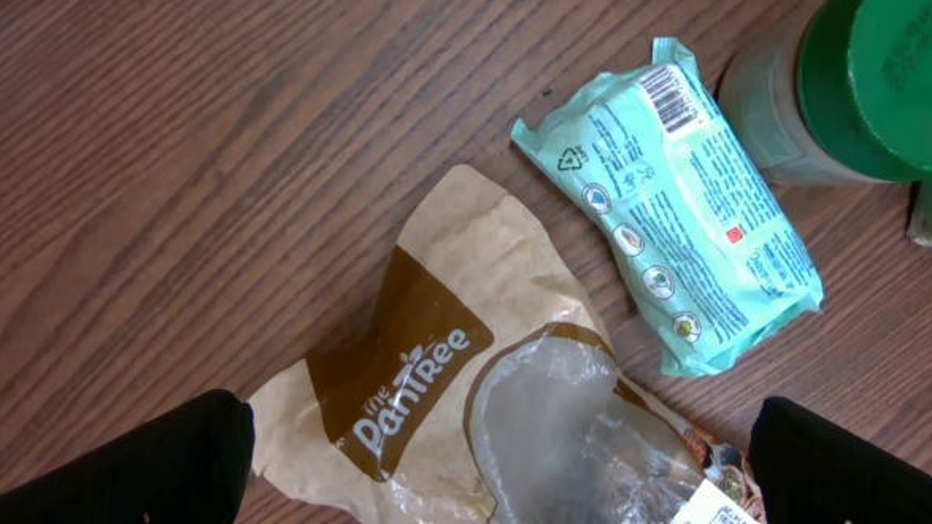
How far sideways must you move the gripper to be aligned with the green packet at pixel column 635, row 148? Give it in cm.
5.5 right
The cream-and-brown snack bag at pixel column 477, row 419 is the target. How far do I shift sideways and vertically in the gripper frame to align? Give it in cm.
0.6 left; 8.6 down
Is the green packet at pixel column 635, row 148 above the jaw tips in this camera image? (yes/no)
Yes.
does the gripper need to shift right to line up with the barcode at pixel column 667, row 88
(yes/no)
Yes.
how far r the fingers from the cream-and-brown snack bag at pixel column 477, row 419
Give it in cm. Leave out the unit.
12.1
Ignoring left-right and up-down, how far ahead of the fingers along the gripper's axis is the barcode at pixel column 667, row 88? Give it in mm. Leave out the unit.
136
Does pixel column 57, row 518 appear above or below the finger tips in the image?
Below.
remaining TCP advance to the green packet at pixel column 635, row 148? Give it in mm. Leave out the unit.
122
